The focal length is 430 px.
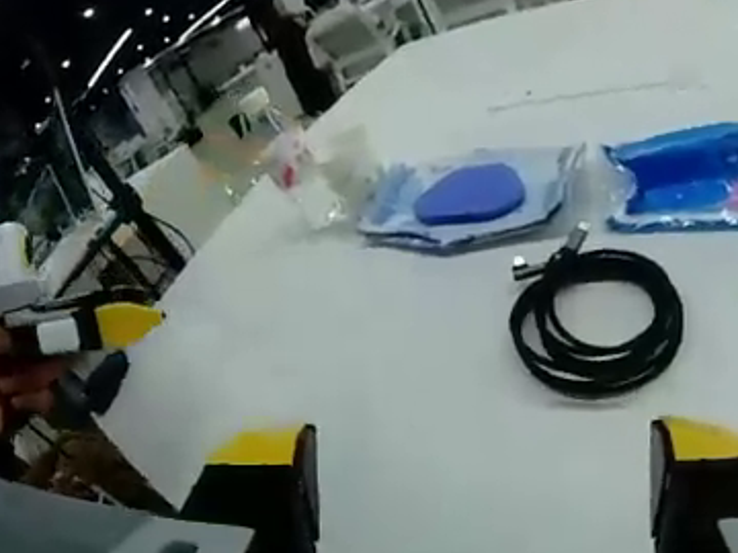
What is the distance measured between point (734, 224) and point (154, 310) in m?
0.398

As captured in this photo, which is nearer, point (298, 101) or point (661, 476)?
point (661, 476)

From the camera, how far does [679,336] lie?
19.1 centimetres

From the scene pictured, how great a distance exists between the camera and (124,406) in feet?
1.571

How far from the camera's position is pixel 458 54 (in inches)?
31.66

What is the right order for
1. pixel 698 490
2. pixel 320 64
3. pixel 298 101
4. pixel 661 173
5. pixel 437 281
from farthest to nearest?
pixel 298 101 > pixel 320 64 > pixel 437 281 > pixel 661 173 > pixel 698 490

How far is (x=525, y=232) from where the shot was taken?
12.72 inches

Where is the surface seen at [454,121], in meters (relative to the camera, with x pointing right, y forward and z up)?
(0.109, 0.550, 0.209)

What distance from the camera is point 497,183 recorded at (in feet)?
1.216

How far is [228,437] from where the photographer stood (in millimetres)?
340

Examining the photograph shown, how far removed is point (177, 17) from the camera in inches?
180.78

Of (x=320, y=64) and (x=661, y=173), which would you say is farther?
(x=320, y=64)

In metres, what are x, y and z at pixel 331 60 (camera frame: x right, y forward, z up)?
(-0.324, 2.713, 1.456)

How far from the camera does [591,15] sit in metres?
0.662

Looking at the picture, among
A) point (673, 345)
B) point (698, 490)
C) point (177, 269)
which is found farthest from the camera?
point (177, 269)

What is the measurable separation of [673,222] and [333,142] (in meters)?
0.347

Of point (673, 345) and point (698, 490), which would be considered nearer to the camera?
point (698, 490)

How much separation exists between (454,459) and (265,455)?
160 millimetres

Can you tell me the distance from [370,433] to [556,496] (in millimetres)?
128

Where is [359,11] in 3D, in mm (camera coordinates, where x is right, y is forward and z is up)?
(-148, 2424, 1684)

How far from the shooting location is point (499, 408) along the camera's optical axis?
23.5cm

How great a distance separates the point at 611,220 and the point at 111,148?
5876 mm

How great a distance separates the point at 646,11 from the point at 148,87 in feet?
19.135
